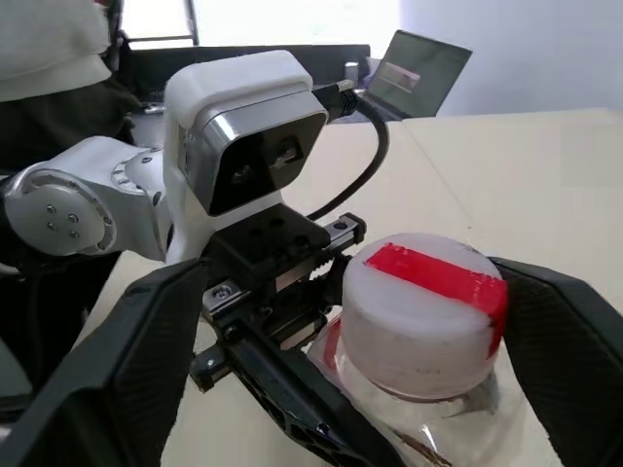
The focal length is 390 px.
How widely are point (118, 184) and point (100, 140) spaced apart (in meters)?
0.053

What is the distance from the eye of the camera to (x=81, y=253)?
0.232 metres

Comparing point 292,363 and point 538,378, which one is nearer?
point 538,378

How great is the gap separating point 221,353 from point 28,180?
0.503ft

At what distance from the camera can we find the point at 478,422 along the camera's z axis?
0.098 m

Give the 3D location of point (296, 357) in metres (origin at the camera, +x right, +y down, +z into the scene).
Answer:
(-0.003, 0.039, 0.118)

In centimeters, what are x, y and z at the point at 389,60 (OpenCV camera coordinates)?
(23.7, -49.4, 109.7)

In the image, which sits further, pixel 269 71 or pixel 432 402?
pixel 269 71

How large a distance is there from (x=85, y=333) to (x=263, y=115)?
0.942 feet

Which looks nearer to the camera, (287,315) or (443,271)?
(443,271)

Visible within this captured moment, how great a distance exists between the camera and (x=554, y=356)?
7.2 cm

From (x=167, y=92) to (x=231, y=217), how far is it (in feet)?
0.188

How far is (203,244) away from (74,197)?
0.095 m

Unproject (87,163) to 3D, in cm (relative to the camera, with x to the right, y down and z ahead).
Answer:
(-12.2, -3.8, 20.9)

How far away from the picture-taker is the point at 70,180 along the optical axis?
0.201 m

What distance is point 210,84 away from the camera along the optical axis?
109 mm

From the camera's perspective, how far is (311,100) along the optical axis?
0.399ft

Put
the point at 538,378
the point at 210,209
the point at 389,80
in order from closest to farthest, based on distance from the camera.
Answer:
the point at 538,378 < the point at 210,209 < the point at 389,80

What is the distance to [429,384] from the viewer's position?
88mm

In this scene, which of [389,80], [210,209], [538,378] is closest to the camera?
[538,378]

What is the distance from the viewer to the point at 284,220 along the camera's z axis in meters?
0.164

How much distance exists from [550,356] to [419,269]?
0.030m

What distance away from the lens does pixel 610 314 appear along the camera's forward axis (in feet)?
0.217
